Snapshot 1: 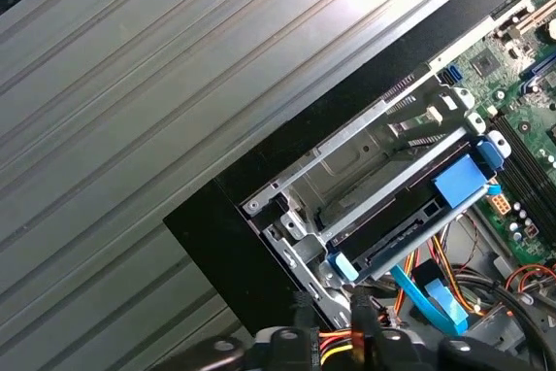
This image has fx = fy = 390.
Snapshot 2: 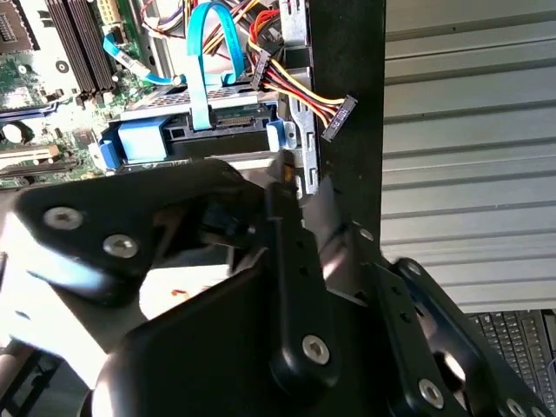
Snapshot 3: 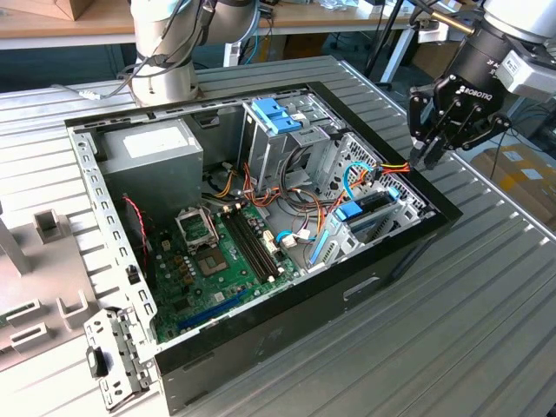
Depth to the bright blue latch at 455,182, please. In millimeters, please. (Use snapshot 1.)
220 mm
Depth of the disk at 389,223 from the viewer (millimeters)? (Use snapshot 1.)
223 mm
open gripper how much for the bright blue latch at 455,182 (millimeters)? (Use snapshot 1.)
26 mm
